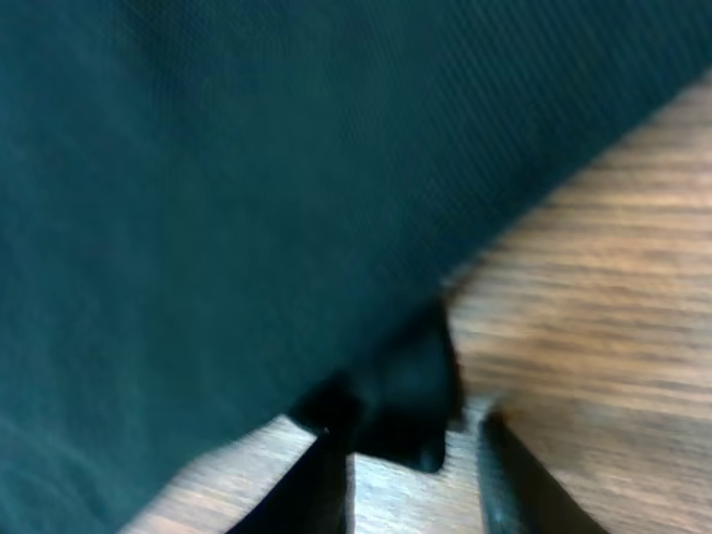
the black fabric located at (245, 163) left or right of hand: left
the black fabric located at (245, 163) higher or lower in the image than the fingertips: higher
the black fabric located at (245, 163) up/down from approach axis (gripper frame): 53 mm up
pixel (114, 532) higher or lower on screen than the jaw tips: lower
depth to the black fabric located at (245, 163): 80 mm
